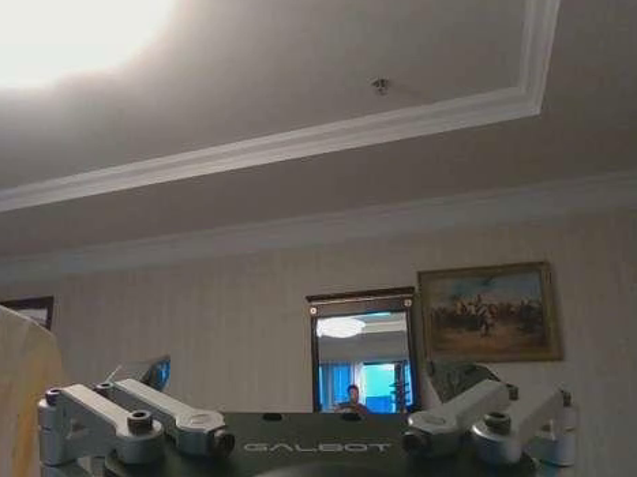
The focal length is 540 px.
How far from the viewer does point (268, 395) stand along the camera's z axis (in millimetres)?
3727

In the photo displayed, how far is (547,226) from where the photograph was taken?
11.673 feet

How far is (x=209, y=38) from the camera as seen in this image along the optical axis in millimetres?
2275

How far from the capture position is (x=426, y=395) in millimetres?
3338

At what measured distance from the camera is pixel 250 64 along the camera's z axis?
2.456 metres

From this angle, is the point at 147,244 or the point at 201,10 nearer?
the point at 201,10

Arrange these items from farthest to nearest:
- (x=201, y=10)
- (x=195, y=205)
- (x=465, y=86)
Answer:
1. (x=195, y=205)
2. (x=465, y=86)
3. (x=201, y=10)

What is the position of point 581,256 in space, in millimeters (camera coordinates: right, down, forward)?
(1631, 115, 3449)

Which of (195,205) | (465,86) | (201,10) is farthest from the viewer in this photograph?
(195,205)

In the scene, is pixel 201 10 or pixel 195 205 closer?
pixel 201 10

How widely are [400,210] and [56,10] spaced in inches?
99.94

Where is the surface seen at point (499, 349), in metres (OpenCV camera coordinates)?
(1.123, 0.693, 3.411)

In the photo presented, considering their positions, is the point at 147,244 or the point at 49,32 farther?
the point at 147,244

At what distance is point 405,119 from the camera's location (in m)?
2.916

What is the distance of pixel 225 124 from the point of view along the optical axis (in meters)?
2.937

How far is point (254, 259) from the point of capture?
4063 millimetres

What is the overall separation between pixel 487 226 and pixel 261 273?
163.3 centimetres

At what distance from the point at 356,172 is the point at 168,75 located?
1.308m

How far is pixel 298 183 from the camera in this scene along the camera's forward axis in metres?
3.428

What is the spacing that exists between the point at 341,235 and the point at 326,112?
1.246m

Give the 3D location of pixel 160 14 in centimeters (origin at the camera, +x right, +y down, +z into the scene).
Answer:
(-64.0, -91.0, 211.1)

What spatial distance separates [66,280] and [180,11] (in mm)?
3212

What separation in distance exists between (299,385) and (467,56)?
2343 millimetres
